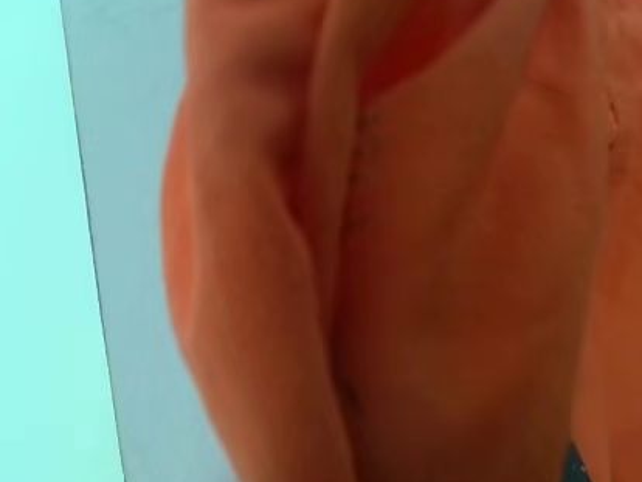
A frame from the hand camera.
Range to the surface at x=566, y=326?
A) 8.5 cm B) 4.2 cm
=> A)
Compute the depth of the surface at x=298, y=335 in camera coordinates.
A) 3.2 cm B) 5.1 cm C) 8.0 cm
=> C)
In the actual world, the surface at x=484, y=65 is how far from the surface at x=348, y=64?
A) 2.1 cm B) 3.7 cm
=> A)
